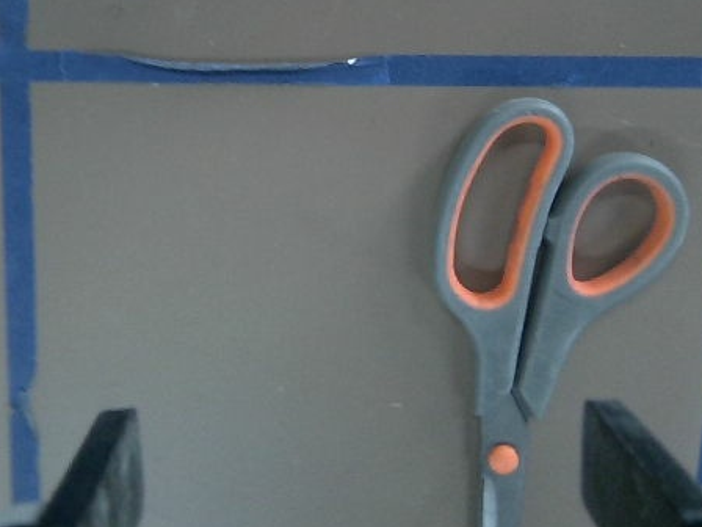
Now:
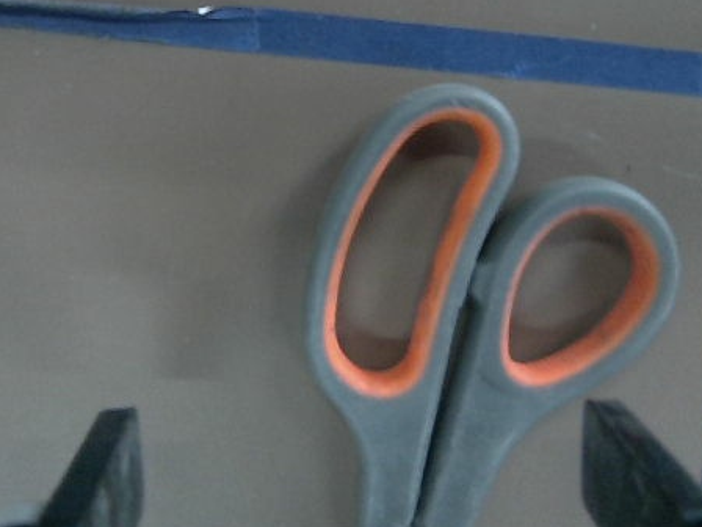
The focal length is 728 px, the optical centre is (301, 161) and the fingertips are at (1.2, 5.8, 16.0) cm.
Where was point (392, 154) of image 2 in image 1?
[487, 149]
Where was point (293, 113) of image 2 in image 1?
[416, 125]
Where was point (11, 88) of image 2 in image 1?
[227, 124]
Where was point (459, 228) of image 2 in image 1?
[535, 195]
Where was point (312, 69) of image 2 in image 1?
[427, 94]
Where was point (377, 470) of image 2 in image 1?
[486, 356]
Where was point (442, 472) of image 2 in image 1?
[530, 356]
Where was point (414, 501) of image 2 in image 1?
[512, 375]
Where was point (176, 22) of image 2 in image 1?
[333, 71]
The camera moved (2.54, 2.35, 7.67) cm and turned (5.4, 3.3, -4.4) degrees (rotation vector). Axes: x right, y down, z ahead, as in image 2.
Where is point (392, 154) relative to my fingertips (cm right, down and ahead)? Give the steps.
In image 1: (487, 149)
Lens distortion: small
Without the rotation = (487, 149) rotated by (-5.4, -3.3, 4.4) degrees = (441, 230)
Disparity in y = 230 - 154 = 76 px
Pixels from centre = 230 - 161 = 69 px
Depth = (focal length · move down - pixels from centre · move ahead) / disparity = (728 · 2.35 - 69 · 7.67) / 76 = (1710.8 - 529.23) / 76 = 1181.57 / 76 = 15.5 cm
Right of the camera = (x - centre x) · depth / focal length = (392 - 301) · 15.5 / 728 = 1.9 cm
Down from the camera = (y - centre y) · depth / focal length = (154 - 161) · 15.5 / 728 = -0.1 cm
From the fingertips = (right, down, depth) - fingertips = (1.9, -0.1, 15.5) - (1.2, 5.8, 16.0) = (0.7, -5.9, -0.5) cm
Between the fingers? no
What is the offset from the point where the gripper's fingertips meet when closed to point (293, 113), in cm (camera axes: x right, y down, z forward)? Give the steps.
In image 1: (416, 125)
Lens distortion: small
Without the rotation = (416, 125) rotated by (-5.4, -3.3, 4.4) degrees = (373, 201)
Disparity in y = 201 - 113 = 88 px
Pixels from centre = 201 - 161 = 40 px
Depth = (focal length · move down - pixels from centre · move ahead) / disparity = (728 · 2.35 - 40 · 7.67) / 88 = (1710.8 - 306.8) / 88 = 1404 / 88 = 16.0 cm
Right of the camera = (x - centre x) · depth / focal length = (293 - 301) · 16.0 / 728 = -0.2 cm
Down from the camera = (y - centre y) · depth / focal length = (113 - 161) · 16.0 / 728 = -1.1 cm
From the fingertips = (right, down, depth) - fingertips = (-0.2, -1.1, 16.0) - (1.2, 5.8, 16.0) = (-1.4, -6.9, 0.0) cm
Between the fingers? no
